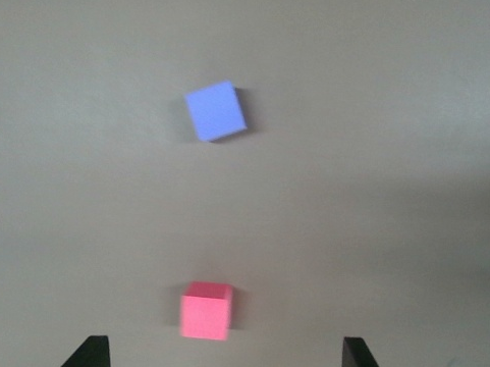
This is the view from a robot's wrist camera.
In the image, the sideways direction away from the pinkish-red cube near (205, 313) for the gripper is right.
The purple-blue cube near (214, 108) is out of line with the gripper, and to fix that it must be moved in the image to the right.
The vertical direction in the image that takes the gripper toward the purple-blue cube near (214, 108) is up.
